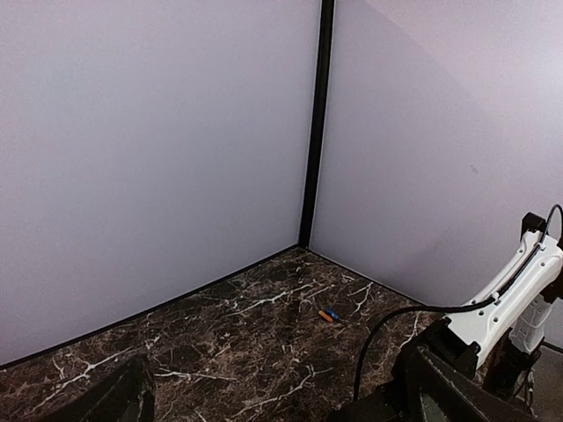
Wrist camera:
Prompt: The surface at (61, 243): how much farther than the surface at (91, 394) (m)?
Response: Approximately 0.436 m

Prompt: which one closer to camera, the surface at (364, 141) or the surface at (470, 60)?
Response: The surface at (470, 60)

Prompt: the surface at (479, 358) vs the surface at (251, 179), which is further away
Response: The surface at (251, 179)

Prompt: what depth is the surface at (285, 14) at
Use m.
Response: Approximately 0.726 m

